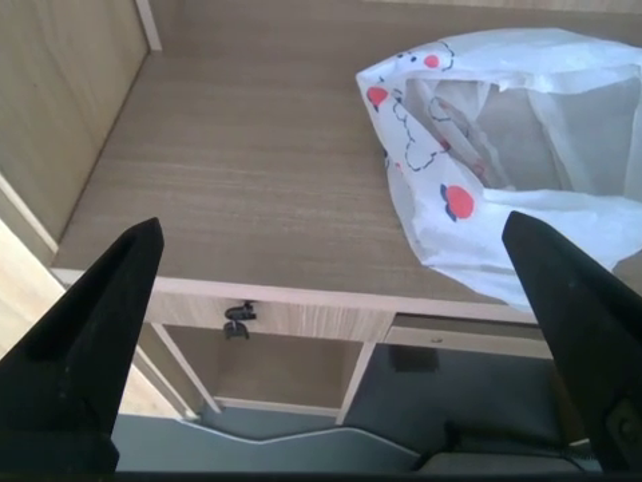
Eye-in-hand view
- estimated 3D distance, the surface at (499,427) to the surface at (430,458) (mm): 177
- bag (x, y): (532,147)
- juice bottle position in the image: no juice bottle in view
